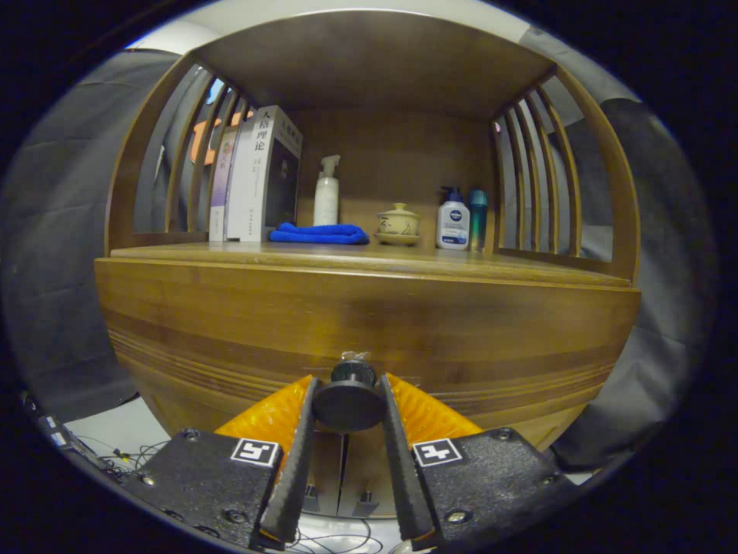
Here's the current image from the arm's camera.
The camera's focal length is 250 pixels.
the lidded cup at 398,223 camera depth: 0.400 metres
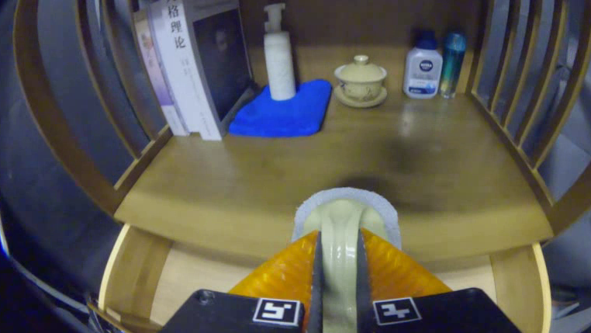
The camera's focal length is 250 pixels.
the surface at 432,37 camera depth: 0.292 metres
